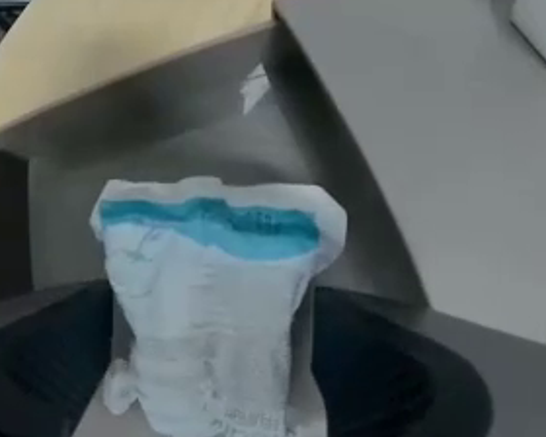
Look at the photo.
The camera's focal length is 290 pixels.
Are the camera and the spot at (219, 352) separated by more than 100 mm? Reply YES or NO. NO
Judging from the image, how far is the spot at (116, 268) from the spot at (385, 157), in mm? ~90 mm
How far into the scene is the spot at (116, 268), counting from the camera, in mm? ~79 mm
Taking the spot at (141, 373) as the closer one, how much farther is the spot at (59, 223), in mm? ~47 mm
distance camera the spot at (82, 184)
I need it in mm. ~131 mm
